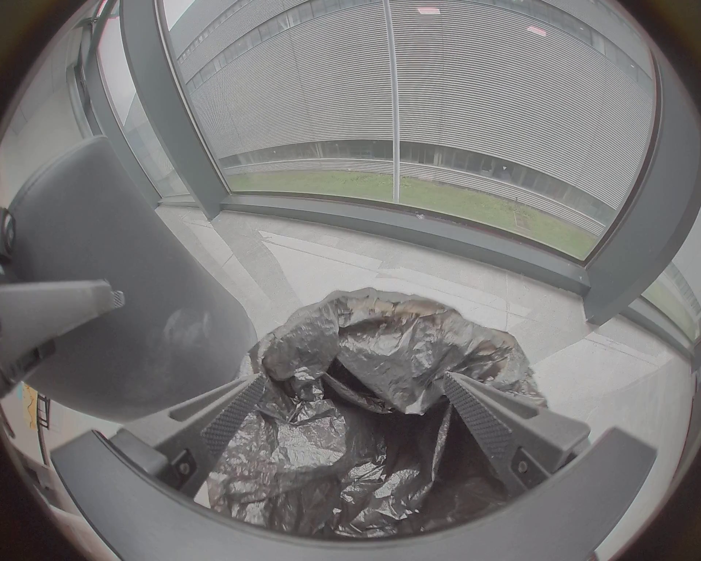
Q: Work out how far the point at (380, 221) is from the camera's viewpoint. No need to be exact. Tell me briefly.
A: 19 inches.
Q: Do you think the point at (486, 250) or the point at (251, 184) is closer to the camera? Answer in a sentence.
A: The point at (486, 250) is closer to the camera.
Q: What is the depth value of the point at (407, 260)? No need to be exact. Answer in a sentence.
A: It's roughly 18 inches from the lens.
Q: How far does the point at (251, 128) lie from the point of view of this shot? No need to be exact. Answer in a sentence.
A: I'd say 19 inches.
Q: I'm trying to figure out if the point at (237, 211) or the point at (461, 247) is closer to the camera. Which? Tell me briefly.
A: the point at (461, 247)
Q: Estimate the real-world distance between the point at (237, 211) and the point at (486, 250). No need to be exact. Tell me briefly.
A: 37 inches or so.
Q: What's the length of the vector from the point at (380, 221) to the point at (461, 247)? No need to be exact. Tell me briefly.
A: 9 inches
